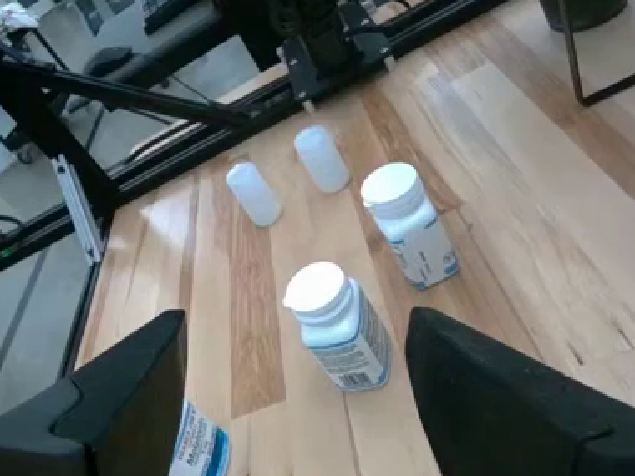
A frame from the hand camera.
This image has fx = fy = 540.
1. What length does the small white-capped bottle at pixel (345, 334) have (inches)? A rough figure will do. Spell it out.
Four inches
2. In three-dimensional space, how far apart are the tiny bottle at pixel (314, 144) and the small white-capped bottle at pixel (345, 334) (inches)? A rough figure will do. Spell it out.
Nine inches
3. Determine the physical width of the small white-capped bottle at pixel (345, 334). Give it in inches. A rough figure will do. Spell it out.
Two inches
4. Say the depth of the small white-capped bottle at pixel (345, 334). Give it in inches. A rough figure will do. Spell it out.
Thirteen inches
